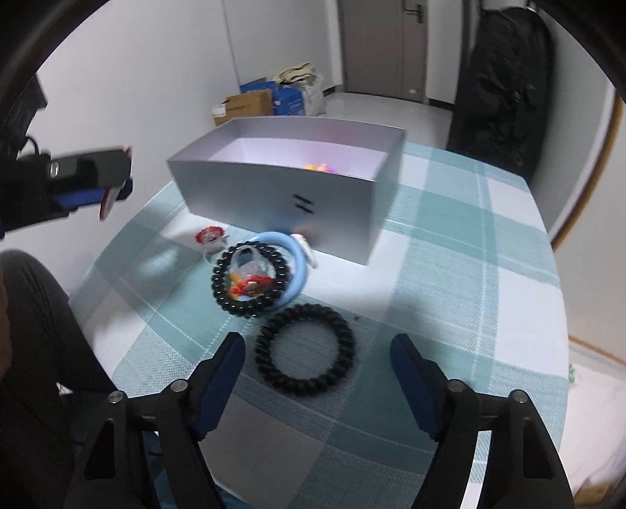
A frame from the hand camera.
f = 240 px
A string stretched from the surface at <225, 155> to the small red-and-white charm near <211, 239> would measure 12 centimetres.
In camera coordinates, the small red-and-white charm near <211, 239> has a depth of 16 centimetres.
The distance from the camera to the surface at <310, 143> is 21 centimetres.
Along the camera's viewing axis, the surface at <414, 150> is 26 centimetres out.
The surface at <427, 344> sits 12 centimetres from the camera.
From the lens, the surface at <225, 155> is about 23 centimetres away.
